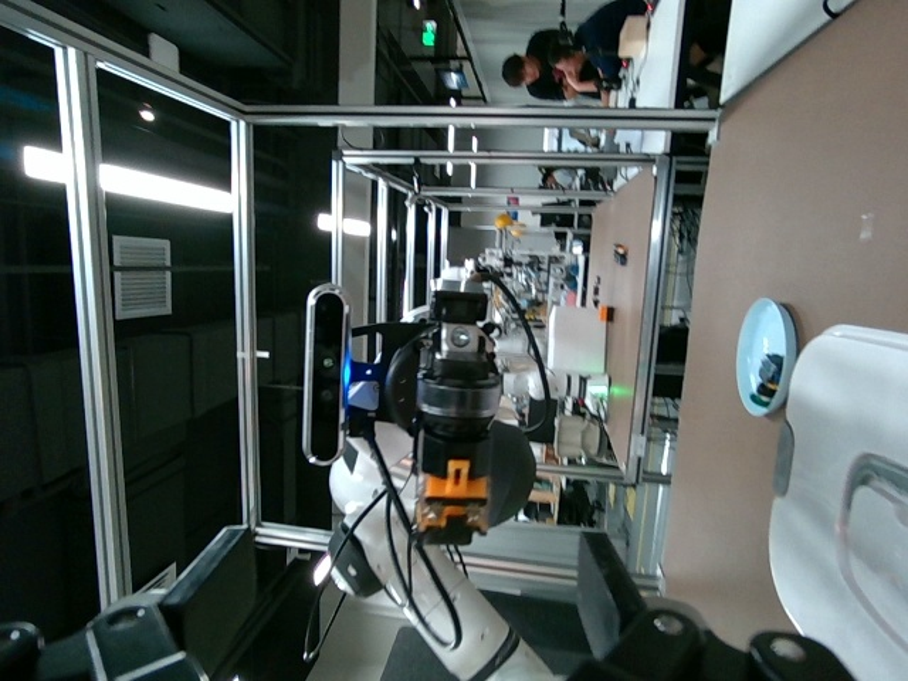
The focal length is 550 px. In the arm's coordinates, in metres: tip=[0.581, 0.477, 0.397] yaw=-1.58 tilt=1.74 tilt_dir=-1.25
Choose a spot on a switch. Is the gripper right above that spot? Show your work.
Switch: pixel (454, 504)
Going straight down, the gripper lands: right of the picture
Error right in the picture ≈ 0.063 m (as if seen from straight overhead; perspective puts the point's pixel left of the landing spot)
Error up in the picture ≈ 0.041 m
Picture right, in the arm's axes = (cos(yaw), sin(yaw)) = (cos(-1.58), sin(-1.58)) = (-0.009, -1.000)
Picture up, in the arm's axes = (-sin(yaw), cos(yaw)) = (1.000, -0.009)
Move = error right * picture right + error up * picture up = 0.063 * (-0.009, -1.000) + 0.041 * (1.000, -0.009) = (0.040, -0.063) m
Target = tip + move = (0.581, 0.477) + (0.040, -0.063) = (0.621, 0.414) m
Distance to move = sqrt(0.040^2 + (-0.063)^2) = 0.075 m
Lined up (within 0.02 m)? 0.075 >= 0.02, so no
